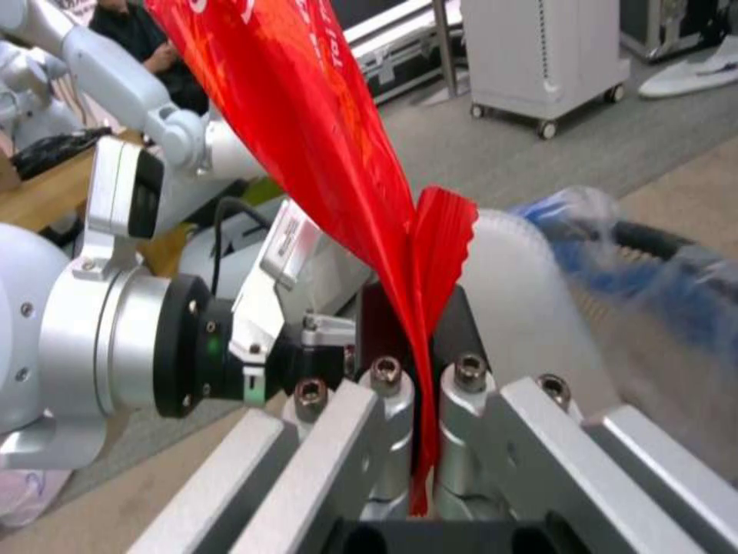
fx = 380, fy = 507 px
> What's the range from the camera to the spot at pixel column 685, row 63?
Its depth is about 4.2 ft.
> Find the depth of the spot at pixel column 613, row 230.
It's roughly 0.6 ft from the lens.
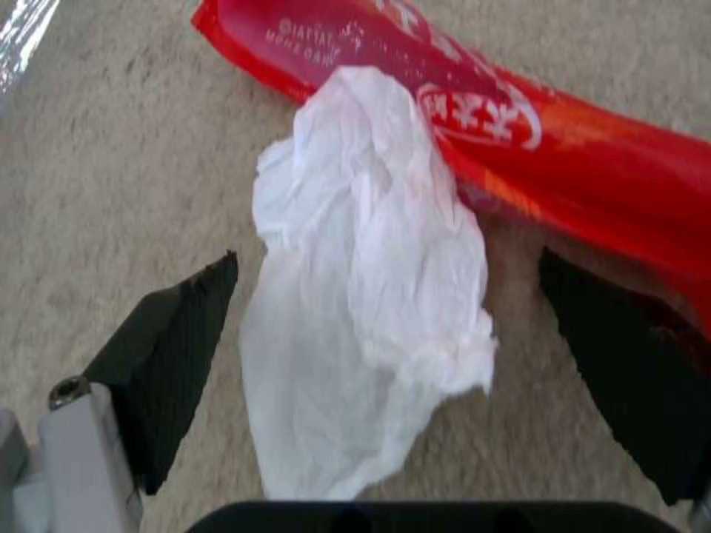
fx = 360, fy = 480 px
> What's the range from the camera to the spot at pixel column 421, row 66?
Its depth is about 0.4 ft.
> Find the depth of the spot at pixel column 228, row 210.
It's roughly 0.5 ft from the lens.
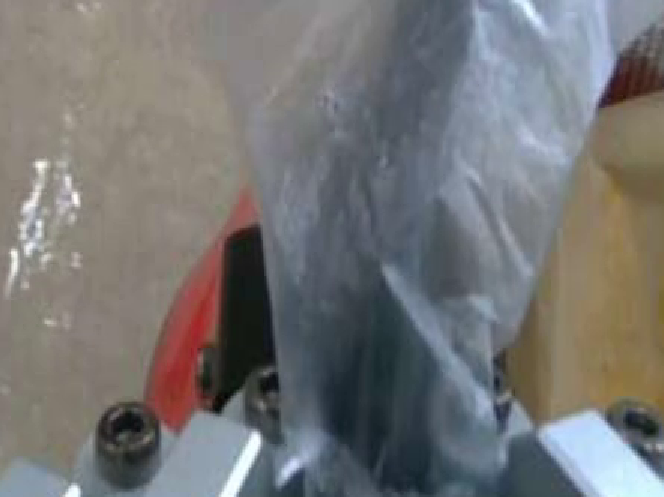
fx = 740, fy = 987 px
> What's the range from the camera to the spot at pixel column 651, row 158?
Its depth is about 0.5 ft.
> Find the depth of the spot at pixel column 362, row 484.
It's roughly 0.3 ft from the lens.
